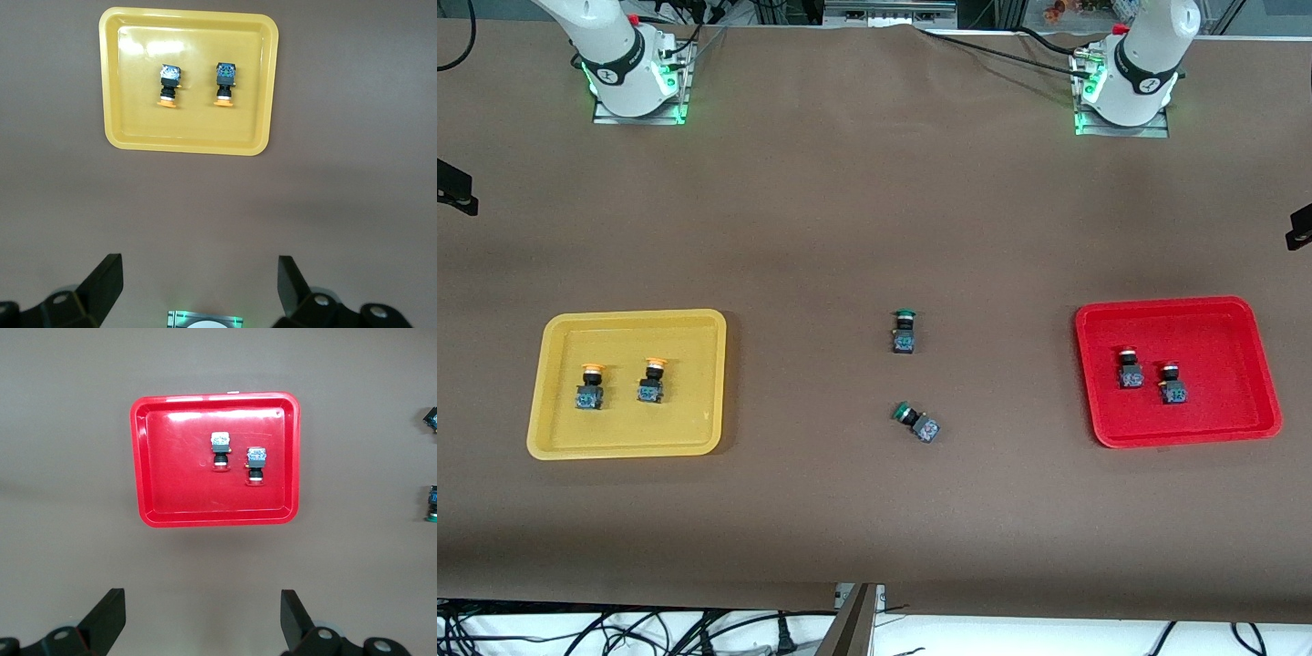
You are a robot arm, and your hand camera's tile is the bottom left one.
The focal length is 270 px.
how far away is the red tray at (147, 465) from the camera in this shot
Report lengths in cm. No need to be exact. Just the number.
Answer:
55
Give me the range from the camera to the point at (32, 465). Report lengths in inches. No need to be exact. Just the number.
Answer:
22
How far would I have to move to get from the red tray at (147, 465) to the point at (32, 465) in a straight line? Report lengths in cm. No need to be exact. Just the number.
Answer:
25
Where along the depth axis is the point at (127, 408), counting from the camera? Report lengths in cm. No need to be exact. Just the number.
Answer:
54
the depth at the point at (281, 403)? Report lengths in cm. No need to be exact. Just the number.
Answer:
53
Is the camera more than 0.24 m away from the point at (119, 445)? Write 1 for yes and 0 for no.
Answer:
1
